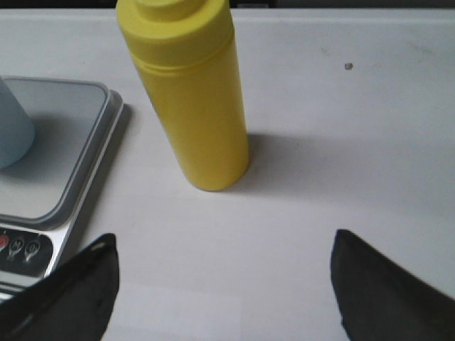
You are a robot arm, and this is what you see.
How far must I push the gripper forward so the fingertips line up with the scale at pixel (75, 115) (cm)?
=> That'd be 21.9cm.
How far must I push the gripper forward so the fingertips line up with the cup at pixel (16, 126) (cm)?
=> That'd be 18.7cm.
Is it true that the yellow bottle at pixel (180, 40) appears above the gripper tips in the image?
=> Yes.
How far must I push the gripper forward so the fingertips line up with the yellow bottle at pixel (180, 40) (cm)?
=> That'd be 8.2cm.
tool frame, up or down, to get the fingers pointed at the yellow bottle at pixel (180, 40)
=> It's up in the gripper's frame.
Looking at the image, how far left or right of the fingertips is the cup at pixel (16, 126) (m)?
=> It comes to 0.175m to the left.
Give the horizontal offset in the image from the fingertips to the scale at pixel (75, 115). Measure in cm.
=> Just about 14.0cm to the left.
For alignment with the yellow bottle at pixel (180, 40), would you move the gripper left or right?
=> left
